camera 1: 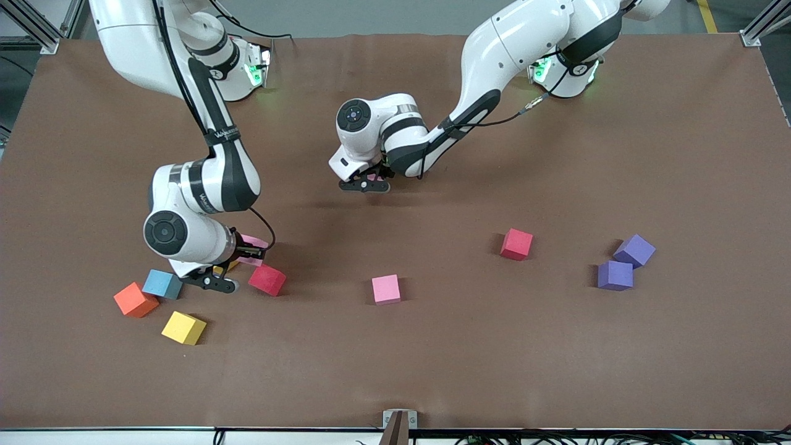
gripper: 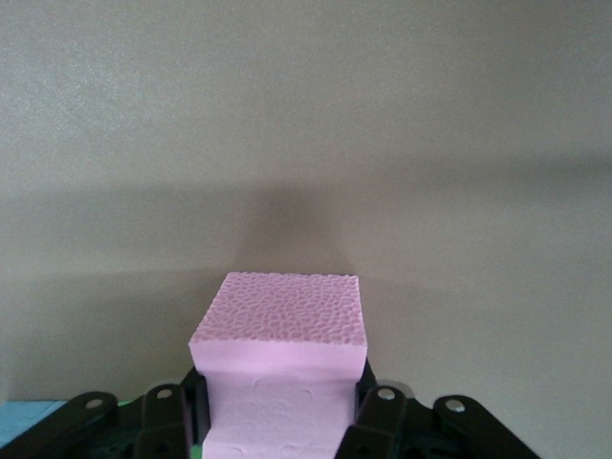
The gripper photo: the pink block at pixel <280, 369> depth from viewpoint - 12.1cm
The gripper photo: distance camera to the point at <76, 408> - 10.4cm
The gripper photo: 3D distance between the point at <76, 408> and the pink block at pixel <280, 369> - 5.9cm
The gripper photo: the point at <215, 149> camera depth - 16.0cm
